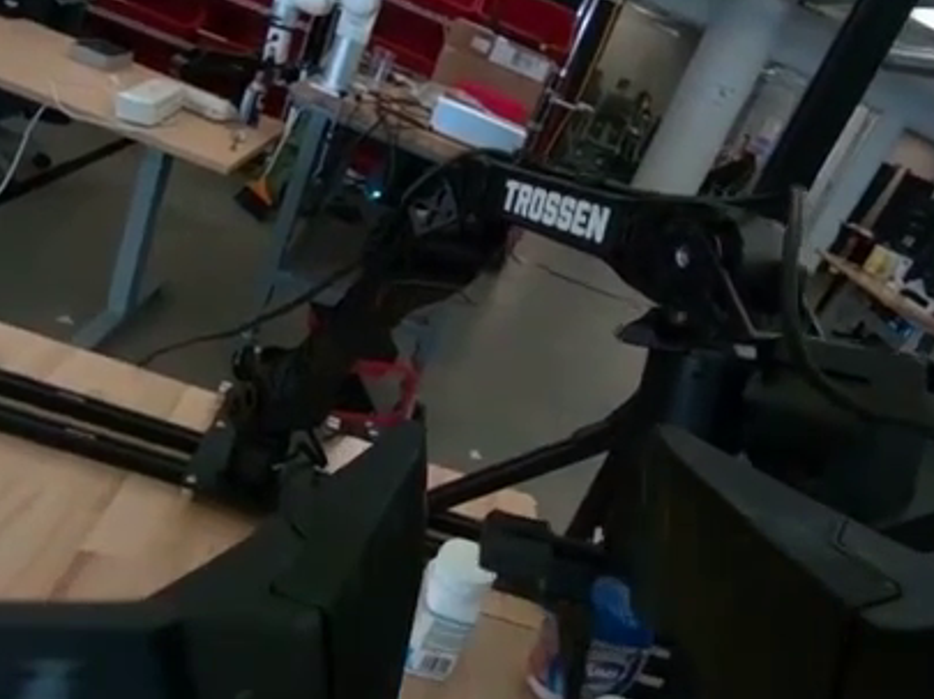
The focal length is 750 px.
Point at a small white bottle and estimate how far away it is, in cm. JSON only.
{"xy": [457, 582], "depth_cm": 48.3}
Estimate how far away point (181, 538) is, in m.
0.72
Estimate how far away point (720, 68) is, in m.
5.37
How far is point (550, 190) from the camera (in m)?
0.45
